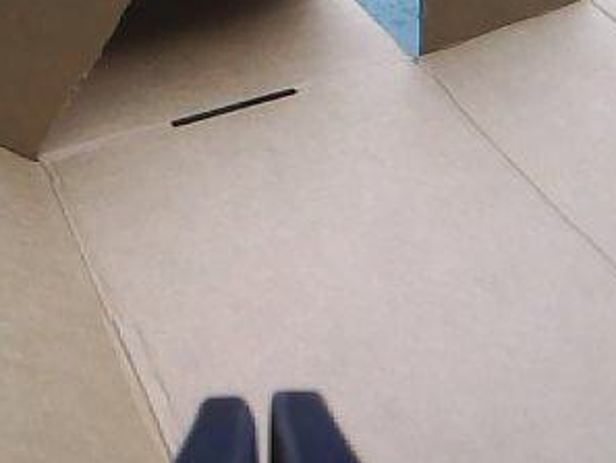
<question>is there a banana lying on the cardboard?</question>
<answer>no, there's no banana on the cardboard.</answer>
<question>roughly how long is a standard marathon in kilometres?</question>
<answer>about 42 km</answer>
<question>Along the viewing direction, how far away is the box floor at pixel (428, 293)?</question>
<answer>0.38 metres</answer>
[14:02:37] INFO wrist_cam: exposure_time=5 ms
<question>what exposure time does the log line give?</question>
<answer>the log gives an exposure time of 5 ms.</answer>
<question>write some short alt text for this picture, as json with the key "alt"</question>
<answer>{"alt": "a gripper over plain brown cardboard with creases and a thin dark slit"}</answer>
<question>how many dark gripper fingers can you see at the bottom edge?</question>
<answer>there are two dark gripper fingers.</answer>
